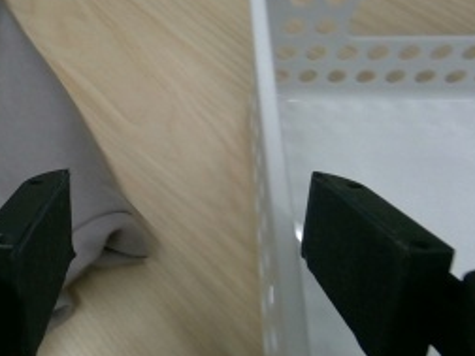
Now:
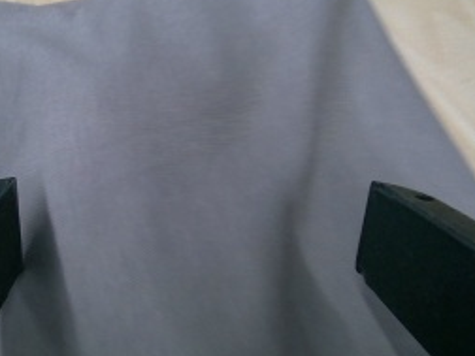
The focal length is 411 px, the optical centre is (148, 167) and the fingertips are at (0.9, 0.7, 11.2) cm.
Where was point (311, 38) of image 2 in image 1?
out of view
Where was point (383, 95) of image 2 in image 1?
[17, 73]
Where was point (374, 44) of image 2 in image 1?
[13, 44]
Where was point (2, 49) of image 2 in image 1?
out of view
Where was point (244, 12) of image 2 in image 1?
out of view
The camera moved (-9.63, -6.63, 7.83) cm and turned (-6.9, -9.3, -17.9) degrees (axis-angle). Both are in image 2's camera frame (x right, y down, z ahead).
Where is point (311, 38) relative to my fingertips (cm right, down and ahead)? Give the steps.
Match in image 1: out of view, so can't triangulate
Depth ≈ 14.0 cm
Right of the camera = (x − centre x) × depth / focal length = (311 − 148) × 14.0 / 411 = 5.6 cm
Down from the camera = (y − centre y) × depth / focal length = (38 − 167) × 14.0 / 411 = -4.4 cm
From the fingertips = (right, down, depth) − fingertips = (5.6, -4.4, 14.0) − (0.9, 0.7, 11.2) = (4.7, -5.1, 2.8) cm
Would the fingertips close on that exact spot? no
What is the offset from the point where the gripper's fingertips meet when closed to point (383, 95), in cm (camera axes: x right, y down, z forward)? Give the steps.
Match in image 1: (17, 73)
Lens distortion: small
Corrected for the turn = (17, 73) rotated by (6.9, 9.3, 17.9) degrees = (125, -2)
Disparity in x = 125 − 383 = -258 px
Pixels from centre = 125 − 148 = -23 px
Depth = (focal length × move right − pixels from centre × move ahead) / disparity = (411 × (-9.63) − (-23) × 7.83) / (-258) = (-3957.93 − (-180.09)) / (-258) = -3777.84 / (-258) = 14.6 cm
Right of the camera = (x − centre x) × depth / focal length = (383 − 148) × 14.6 / 411 = 8.3 cm
Down from the camera = (y − centre y) × depth / focal length = (95 − 167) × 14.6 / 411 = -2.6 cm
From the fingertips = (right, down, depth) − fingertips = (8.3, -2.6, 14.6) − (0.9, 0.7, 11.2) = (7.4, -3.3, 3.4) cm
Would the fingertips close on that exact spot? no
